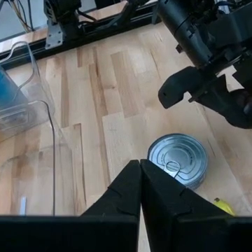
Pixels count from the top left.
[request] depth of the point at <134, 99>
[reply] 45.6 cm
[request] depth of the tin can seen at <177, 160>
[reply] 32.6 cm
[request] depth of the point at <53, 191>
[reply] 36.9 cm
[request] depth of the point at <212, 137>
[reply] 36.7 cm
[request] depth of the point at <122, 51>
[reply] 56.5 cm
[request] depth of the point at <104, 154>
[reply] 39.3 cm
